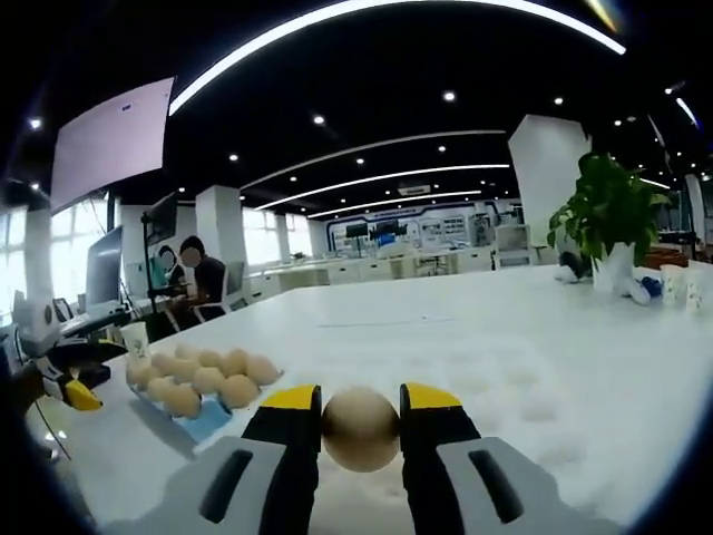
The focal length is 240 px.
front-most of the egg tray located at (x=205, y=421), pixel (x=345, y=288) = the egg tray located at (x=205, y=421)
nearer the camera, pixel (x=506, y=165) or pixel (x=387, y=441) = pixel (x=387, y=441)
straight-line distance the egg tray located at (x=205, y=421) to pixel (x=284, y=231) = 5.79 meters
pixel (x=474, y=240) depth estimate = 3.07 meters
pixel (x=345, y=288) to pixel (x=506, y=165) straight line = 5.50 meters
pixel (x=440, y=283) to pixel (x=472, y=165) dist = 4.98 meters
more distant: pixel (x=284, y=231) or pixel (x=440, y=283) = pixel (x=284, y=231)
range to pixel (x=472, y=165) = 4.47 meters
